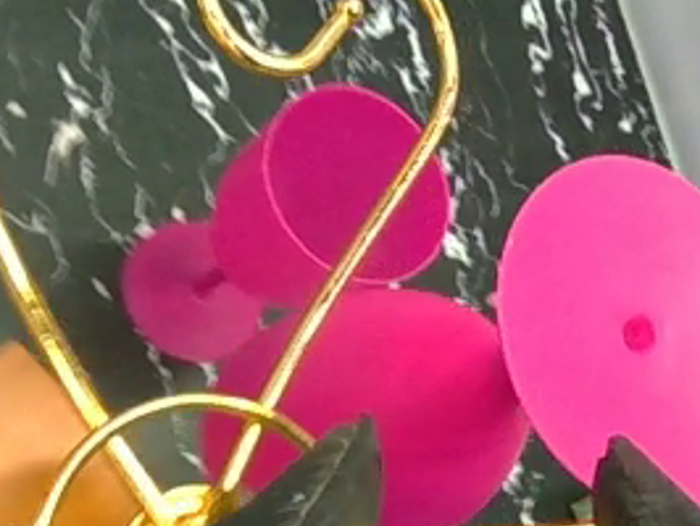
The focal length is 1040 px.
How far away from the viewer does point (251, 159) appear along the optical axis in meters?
0.402

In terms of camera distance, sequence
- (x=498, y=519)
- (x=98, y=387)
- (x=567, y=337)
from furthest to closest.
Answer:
(x=498, y=519) → (x=98, y=387) → (x=567, y=337)

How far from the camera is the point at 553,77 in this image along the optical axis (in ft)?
2.406

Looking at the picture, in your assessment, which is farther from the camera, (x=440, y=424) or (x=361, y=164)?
(x=361, y=164)

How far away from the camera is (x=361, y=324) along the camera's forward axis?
275mm

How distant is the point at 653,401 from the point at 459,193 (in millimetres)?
456

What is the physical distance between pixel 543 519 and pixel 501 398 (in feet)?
1.254

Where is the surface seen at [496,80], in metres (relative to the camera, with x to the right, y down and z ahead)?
(0.100, -0.124, 0.701)

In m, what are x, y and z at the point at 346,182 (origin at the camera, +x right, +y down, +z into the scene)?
(-0.001, -0.035, 0.458)

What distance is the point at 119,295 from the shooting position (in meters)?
0.522

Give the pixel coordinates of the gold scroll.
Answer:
(443, 46)

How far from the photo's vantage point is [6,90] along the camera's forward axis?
0.526 meters

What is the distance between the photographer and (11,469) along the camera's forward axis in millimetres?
455

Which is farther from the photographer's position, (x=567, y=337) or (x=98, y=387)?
(x=98, y=387)

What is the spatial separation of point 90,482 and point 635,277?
32.2 cm

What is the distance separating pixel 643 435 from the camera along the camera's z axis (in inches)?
7.80

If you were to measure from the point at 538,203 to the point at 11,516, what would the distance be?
32.5 centimetres

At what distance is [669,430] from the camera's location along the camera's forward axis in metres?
0.202
